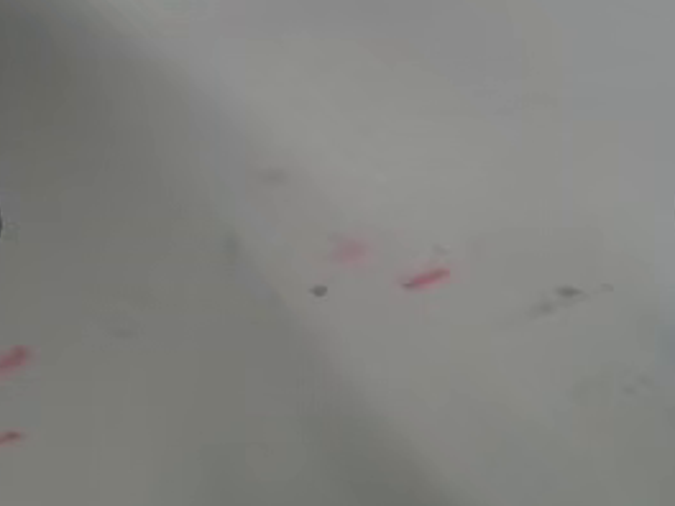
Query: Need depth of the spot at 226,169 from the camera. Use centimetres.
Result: 26.9
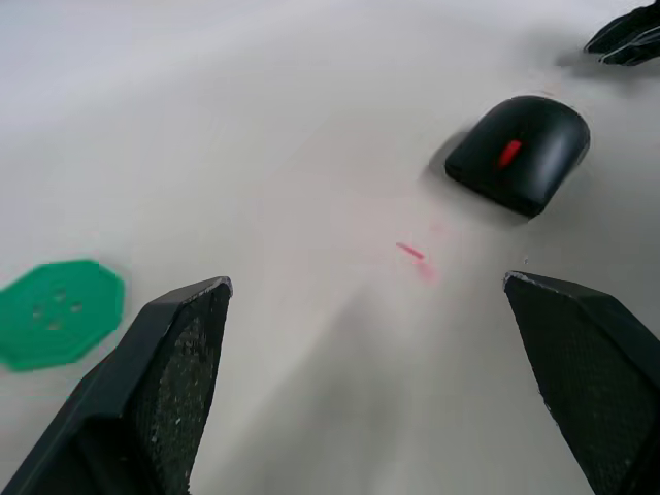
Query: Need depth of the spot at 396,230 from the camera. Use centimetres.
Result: 20.9
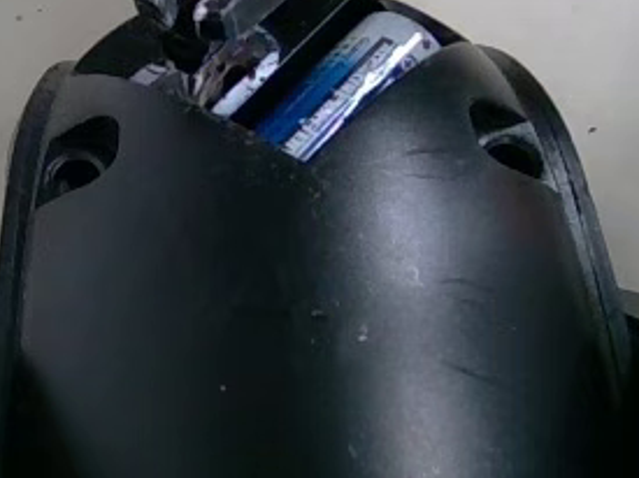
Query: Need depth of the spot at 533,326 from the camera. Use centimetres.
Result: 8.0
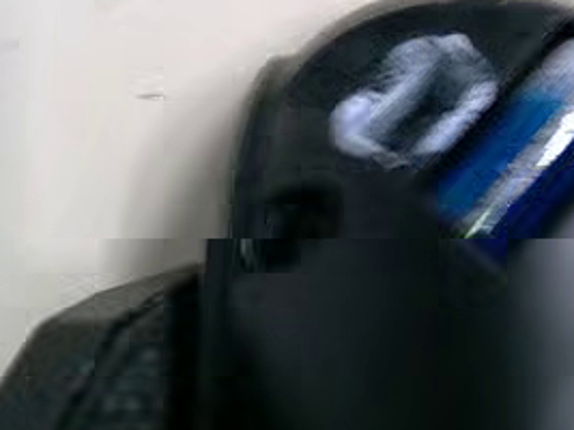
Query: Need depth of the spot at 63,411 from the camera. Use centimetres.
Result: 6.8
